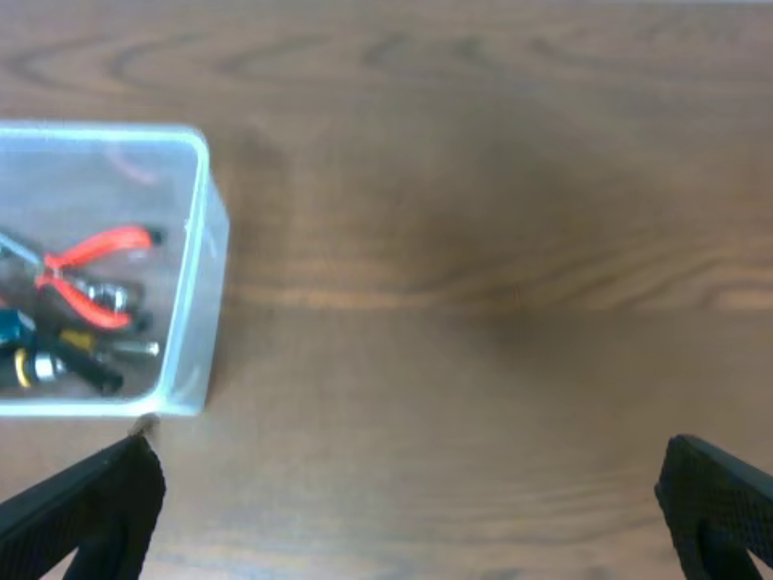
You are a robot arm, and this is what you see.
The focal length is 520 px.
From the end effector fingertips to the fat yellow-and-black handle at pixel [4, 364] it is 15 in.
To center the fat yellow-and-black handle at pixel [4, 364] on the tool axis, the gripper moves 11 in to the left and 5 in down.
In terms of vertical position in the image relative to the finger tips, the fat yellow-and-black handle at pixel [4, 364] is further up.
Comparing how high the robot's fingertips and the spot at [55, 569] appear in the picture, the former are higher.
